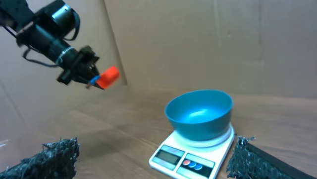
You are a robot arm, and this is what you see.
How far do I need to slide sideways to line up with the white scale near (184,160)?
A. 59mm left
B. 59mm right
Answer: B.
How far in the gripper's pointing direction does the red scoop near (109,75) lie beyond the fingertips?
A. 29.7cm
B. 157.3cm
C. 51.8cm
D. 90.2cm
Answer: A.
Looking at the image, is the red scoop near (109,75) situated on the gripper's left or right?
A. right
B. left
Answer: B.
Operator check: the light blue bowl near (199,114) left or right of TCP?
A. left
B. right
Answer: B.
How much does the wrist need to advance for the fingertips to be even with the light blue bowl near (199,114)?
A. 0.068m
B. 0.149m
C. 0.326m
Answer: C.
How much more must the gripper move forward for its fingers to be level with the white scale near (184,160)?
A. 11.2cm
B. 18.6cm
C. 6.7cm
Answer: B.
